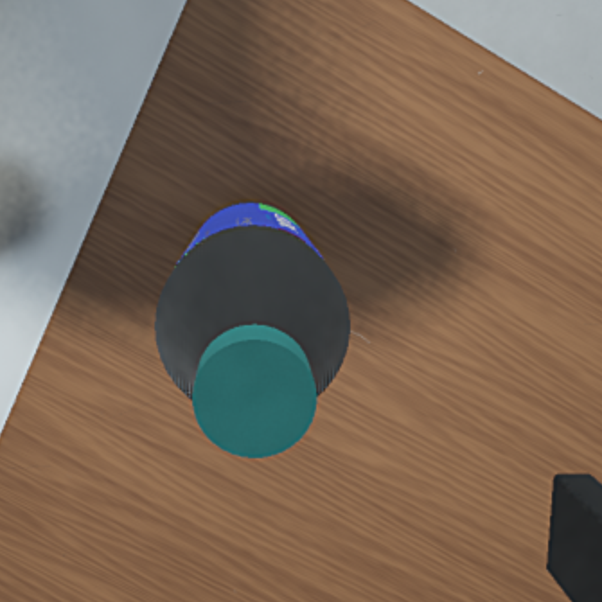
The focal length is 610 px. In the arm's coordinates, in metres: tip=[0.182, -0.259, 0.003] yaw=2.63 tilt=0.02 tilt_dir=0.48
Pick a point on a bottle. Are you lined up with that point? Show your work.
Bottle: pixel (252, 363)
Going straight down, the gripper lands at: (241, 417)
Error right in the picture ≈ 0.003 m
Error up in the picture ≈ 0.013 m
Picture right, in the arm's axes = (cos(yaw), sin(yaw)) = (cos(2.63), sin(2.63)) = (-0.872, 0.490)
Picture up, in the arm's axes = (-sin(yaw), cos(yaw)) = (-0.490, -0.872)
Move = error right × picture right + error up × picture up = 0.003 × (-0.872, 0.490) + 0.013 × (-0.490, -0.872) = (-0.009, -0.010) m
New position = tip + move = (0.182, -0.259) + (-0.009, -0.010) = (0.173, -0.269) m
Distance to move = √((-0.009)² + (-0.010)²) = 0.013 m
Lined up (within 0.02 m)? 0.013 < 0.02, so yes
